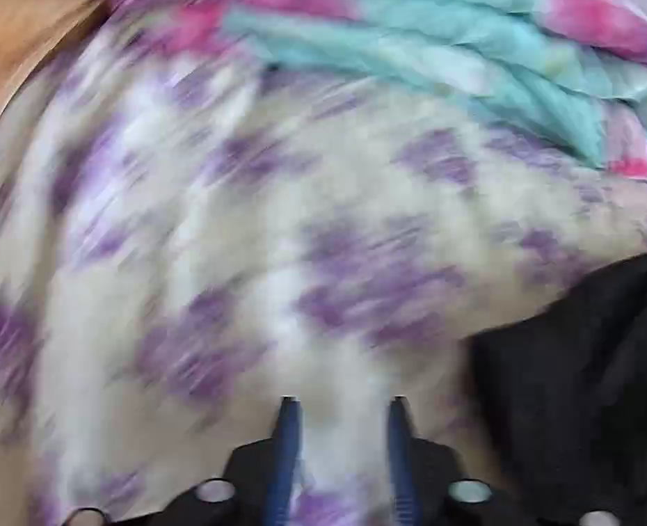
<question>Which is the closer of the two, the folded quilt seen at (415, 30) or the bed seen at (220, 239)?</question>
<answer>The bed.</answer>
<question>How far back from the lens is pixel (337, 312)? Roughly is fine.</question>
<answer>15 centimetres.</answer>
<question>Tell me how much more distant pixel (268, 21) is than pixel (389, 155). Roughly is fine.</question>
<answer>4 centimetres.</answer>
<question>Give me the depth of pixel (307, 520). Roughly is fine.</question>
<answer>10 centimetres.</answer>
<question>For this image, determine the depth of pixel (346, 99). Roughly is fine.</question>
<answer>23 centimetres.</answer>
